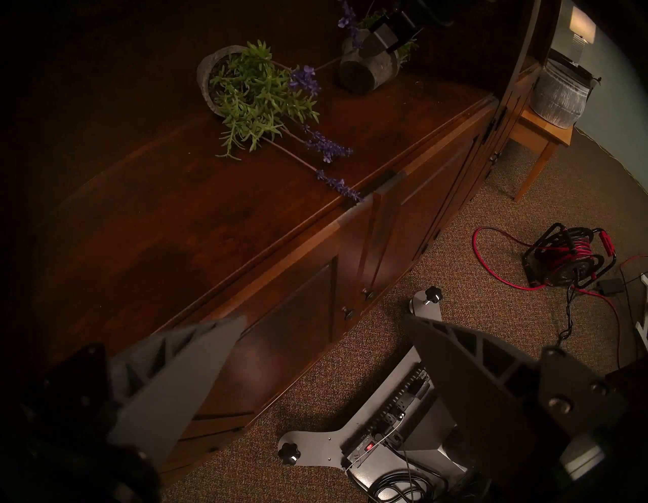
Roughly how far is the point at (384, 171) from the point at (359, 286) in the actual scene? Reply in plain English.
About 27.4 centimetres.

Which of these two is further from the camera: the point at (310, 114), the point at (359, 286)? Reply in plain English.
The point at (359, 286) lies farther out.

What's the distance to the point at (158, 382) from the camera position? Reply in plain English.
Its depth is about 6.5 centimetres.

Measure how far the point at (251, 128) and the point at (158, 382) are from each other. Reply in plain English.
I get 27.3 centimetres.

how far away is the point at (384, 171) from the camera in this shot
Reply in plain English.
It's about 29.3 centimetres away.

